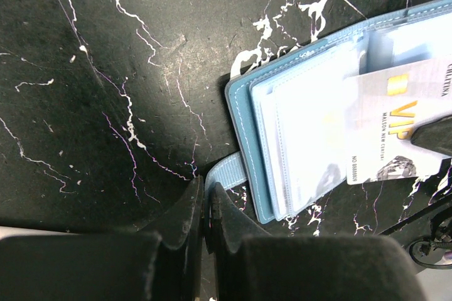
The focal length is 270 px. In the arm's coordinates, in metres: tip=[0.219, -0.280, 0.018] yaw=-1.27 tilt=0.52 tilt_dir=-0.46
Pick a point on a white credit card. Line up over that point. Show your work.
White credit card: pixel (403, 95)
Where the gripper would land: (205, 182)
Error right in the image: about 0.102 m
Error up in the image: about 0.046 m
Image right, in the arm's axes = (cos(yaw), sin(yaw)) = (cos(-1.27), sin(-1.27)) = (0.296, -0.955)
Image up, in the arm's axes = (-sin(yaw), cos(yaw)) = (0.955, 0.296)
Move = error right * image right + error up * image up = 0.102 * (0.296, -0.955) + 0.046 * (0.955, 0.296) = (0.074, -0.084) m
Target = tip + move = (0.219, -0.280) + (0.074, -0.084) = (0.293, -0.364) m
Distance to move = sqrt(0.074^2 + (-0.084)^2) = 0.112 m
Lined up already (within 0.02 m)? 0.112 >= 0.02, so no
